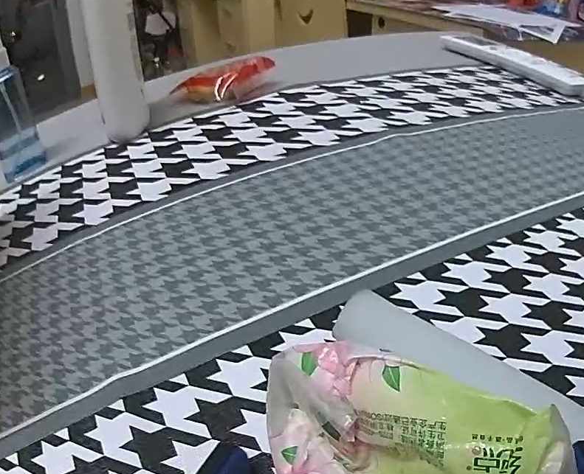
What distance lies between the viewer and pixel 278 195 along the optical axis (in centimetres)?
23.5

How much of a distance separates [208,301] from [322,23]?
1062mm

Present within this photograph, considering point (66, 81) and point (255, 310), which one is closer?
point (255, 310)

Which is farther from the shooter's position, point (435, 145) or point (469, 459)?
point (435, 145)

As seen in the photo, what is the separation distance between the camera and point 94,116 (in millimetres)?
401

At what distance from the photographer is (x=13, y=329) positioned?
0.594ft

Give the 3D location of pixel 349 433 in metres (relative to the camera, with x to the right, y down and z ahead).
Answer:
(0.012, 0.044, 0.096)

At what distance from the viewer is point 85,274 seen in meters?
0.204

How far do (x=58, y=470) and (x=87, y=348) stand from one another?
0.052 m

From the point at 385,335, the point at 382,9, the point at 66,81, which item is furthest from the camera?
the point at 66,81

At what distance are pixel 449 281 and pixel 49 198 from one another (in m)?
0.258

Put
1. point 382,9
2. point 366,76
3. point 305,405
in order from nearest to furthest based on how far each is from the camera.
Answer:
point 305,405 → point 366,76 → point 382,9

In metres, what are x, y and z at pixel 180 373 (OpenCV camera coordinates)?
(-0.040, 0.045, 0.150)

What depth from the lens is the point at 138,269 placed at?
7.90 inches

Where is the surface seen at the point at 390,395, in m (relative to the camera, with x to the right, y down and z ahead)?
(0.021, 0.034, 0.092)

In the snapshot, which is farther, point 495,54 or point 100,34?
point 495,54

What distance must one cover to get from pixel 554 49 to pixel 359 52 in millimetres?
479

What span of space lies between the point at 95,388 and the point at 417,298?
0.410 feet

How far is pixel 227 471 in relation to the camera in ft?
0.322

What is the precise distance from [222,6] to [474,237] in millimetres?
1984

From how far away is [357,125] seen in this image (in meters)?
0.301

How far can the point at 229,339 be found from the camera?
160mm

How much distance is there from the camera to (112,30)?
0.926ft
